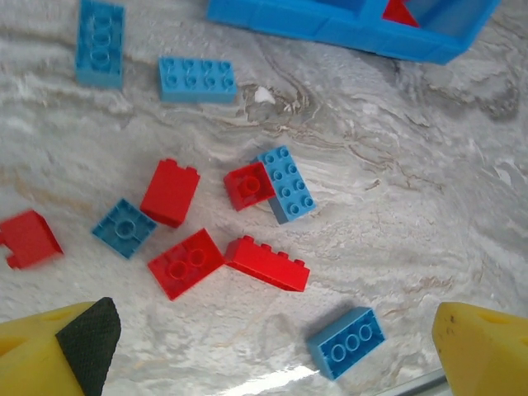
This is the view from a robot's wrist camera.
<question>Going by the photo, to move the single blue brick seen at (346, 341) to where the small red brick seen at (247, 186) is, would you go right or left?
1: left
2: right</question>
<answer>1</answer>
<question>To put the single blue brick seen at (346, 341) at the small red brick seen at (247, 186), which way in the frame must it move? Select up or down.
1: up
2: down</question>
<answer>1</answer>
